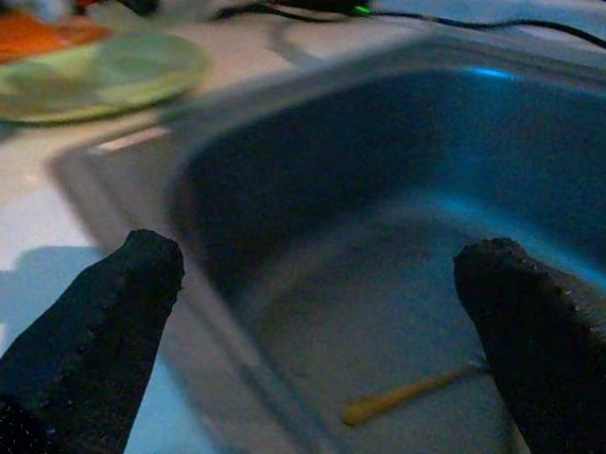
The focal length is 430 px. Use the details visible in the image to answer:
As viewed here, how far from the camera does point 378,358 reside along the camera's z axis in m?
0.364

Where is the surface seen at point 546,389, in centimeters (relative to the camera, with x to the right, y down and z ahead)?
(4.2, 2.8, 7.5)

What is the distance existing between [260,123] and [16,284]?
0.210 meters

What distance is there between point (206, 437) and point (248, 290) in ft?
0.863

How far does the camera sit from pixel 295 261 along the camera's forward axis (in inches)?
16.71

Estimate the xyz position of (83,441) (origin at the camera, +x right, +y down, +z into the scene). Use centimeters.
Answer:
(-3.1, 3.1, 6.0)

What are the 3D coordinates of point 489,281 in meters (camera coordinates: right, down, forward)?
(0.039, 0.012, 0.091)

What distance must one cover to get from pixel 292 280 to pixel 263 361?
10.23 inches

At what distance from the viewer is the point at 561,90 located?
35.8cm

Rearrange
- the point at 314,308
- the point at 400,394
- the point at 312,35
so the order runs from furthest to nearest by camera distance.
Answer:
1. the point at 312,35
2. the point at 314,308
3. the point at 400,394

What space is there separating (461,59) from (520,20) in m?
0.096

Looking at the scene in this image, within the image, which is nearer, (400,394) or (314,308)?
(400,394)

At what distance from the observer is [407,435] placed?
1.052 ft

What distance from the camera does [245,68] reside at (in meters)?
0.419

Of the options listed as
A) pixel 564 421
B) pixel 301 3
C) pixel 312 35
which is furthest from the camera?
pixel 301 3

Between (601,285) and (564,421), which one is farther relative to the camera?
(601,285)

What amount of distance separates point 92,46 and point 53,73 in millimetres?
70

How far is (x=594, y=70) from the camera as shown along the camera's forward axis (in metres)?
0.364

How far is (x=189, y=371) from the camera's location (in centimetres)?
15.3

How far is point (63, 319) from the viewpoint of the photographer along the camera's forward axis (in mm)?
64

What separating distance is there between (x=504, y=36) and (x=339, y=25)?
19.1 cm

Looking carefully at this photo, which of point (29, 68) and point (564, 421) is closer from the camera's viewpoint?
point (564, 421)

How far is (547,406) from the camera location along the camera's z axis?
75 millimetres
